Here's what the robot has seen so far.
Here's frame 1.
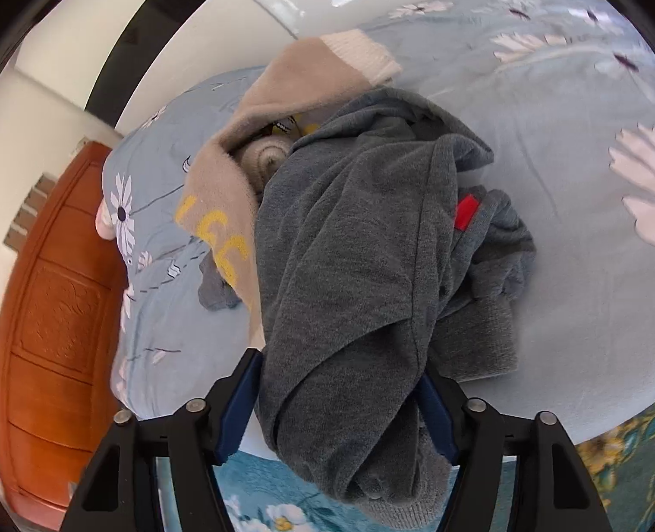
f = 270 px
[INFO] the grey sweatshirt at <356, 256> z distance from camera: 12.2 centimeters.
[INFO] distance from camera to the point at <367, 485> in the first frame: 8.6 centimeters.
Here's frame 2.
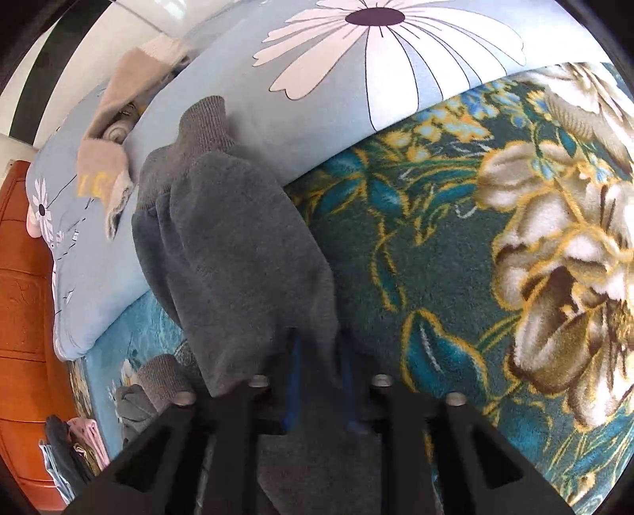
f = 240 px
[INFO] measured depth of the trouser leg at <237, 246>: 11.9 centimeters.
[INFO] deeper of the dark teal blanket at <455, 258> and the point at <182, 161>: The point at <182, 161>.
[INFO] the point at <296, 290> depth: 12.2 centimeters.
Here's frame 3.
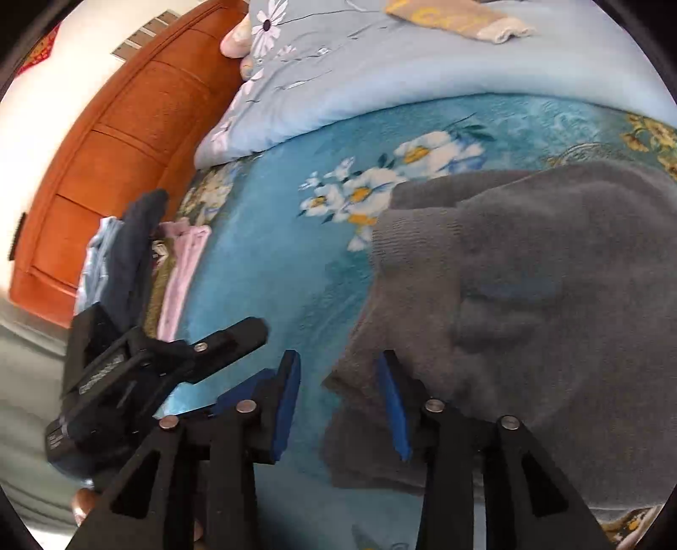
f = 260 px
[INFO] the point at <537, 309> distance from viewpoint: 11.0 centimeters.
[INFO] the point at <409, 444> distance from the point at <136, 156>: 103.7 centimeters.
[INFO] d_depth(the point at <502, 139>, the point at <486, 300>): 4.9 centimeters.
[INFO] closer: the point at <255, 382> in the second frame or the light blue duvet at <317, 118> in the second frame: The point at <255, 382> in the second frame.
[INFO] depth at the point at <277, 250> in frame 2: 12.2 centimeters.
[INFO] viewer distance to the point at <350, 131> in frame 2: 12.9 centimeters.
